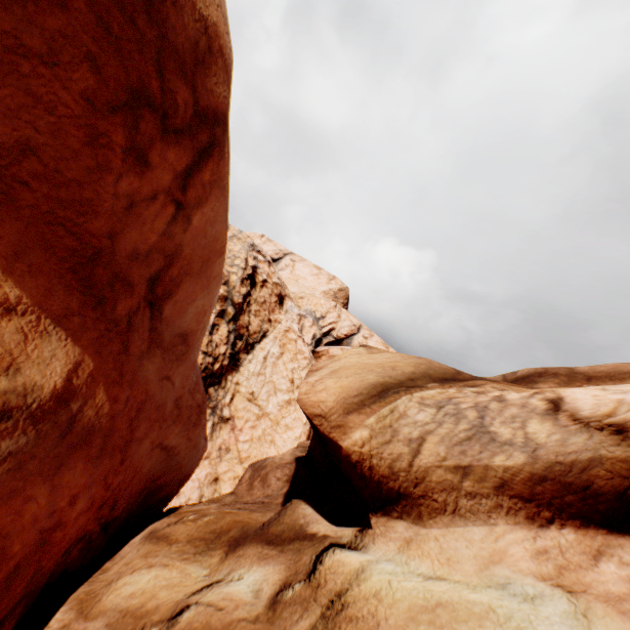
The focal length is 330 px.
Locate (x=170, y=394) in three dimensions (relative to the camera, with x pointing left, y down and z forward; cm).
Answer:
(266, 148, 607)

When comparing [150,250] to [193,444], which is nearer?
[150,250]

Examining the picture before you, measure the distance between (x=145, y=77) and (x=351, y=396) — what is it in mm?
4311

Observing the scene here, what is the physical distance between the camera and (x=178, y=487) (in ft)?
25.4

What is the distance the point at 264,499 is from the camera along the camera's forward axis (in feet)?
19.3

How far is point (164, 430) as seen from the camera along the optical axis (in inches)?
245

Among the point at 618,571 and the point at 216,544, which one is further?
the point at 216,544

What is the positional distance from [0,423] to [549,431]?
5.07 meters

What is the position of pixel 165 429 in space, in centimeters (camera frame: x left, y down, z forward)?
(285, 219, 626)

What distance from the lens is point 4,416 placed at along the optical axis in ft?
9.09

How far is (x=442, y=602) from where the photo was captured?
2.72 meters

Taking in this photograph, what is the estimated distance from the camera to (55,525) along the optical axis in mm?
3643

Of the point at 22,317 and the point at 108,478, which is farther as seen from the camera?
the point at 108,478

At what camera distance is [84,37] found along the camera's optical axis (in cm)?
282

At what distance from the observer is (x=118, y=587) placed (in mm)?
3944

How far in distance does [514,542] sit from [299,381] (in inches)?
1166

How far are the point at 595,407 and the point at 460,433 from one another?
1320mm

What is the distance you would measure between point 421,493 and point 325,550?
50.8 inches

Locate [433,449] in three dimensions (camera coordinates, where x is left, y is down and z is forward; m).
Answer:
(-1.37, 1.55, 3.76)

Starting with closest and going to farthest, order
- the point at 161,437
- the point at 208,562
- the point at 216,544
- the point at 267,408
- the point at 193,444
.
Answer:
the point at 208,562 < the point at 216,544 < the point at 161,437 < the point at 193,444 < the point at 267,408

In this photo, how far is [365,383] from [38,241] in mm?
3996

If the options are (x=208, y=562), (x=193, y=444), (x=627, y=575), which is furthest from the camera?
(x=193, y=444)

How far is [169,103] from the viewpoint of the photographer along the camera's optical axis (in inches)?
150
